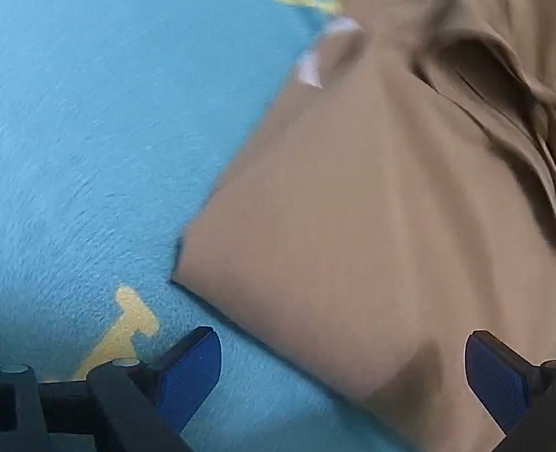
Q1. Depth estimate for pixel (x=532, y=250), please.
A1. Approx. 260 mm.

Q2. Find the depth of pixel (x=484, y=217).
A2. Approx. 237 mm.

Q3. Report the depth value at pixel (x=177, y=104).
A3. Approx. 184 mm.

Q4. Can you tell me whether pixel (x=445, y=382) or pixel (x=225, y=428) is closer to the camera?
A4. Pixel (x=225, y=428).

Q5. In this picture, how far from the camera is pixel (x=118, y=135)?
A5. Approx. 168 mm.

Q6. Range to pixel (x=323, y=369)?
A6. Approx. 180 mm.

